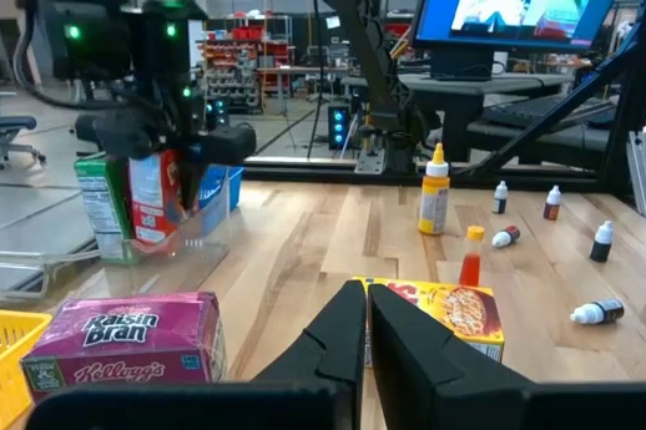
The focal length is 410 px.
To move the green box located at [102, 205] closer to the middle of the picture, which way would it have to go, left or right?
1) left
2) right
2) right

Which way should the green box located at [102, 205] slide to reach the farther side edge of the photo, right or left?
1) left
2) right
2) right

